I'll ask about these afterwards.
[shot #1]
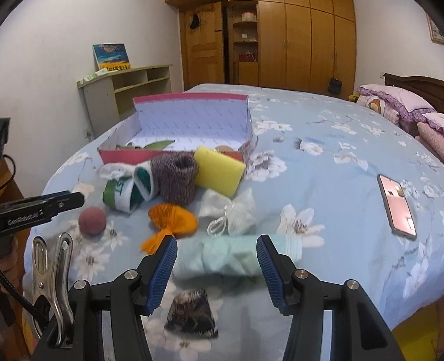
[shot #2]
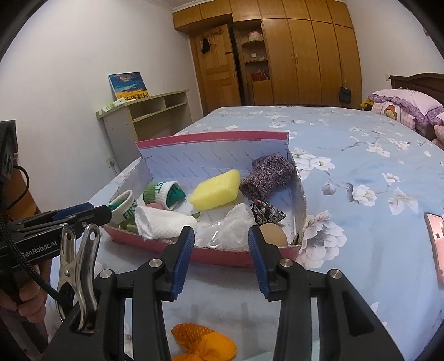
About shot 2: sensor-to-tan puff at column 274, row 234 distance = 161 millimeters.
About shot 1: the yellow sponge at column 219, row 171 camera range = 232 millimeters.
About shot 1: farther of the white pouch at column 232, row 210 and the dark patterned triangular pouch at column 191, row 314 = The white pouch.
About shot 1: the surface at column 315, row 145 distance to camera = 364 millimeters.
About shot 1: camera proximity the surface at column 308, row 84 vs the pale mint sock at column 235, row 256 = The pale mint sock at column 235, row 256.
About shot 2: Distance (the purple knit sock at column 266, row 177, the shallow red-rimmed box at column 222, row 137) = 96 millimeters.
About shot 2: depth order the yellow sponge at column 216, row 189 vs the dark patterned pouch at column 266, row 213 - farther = The yellow sponge.
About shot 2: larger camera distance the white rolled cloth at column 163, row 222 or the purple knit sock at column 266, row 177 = The purple knit sock.
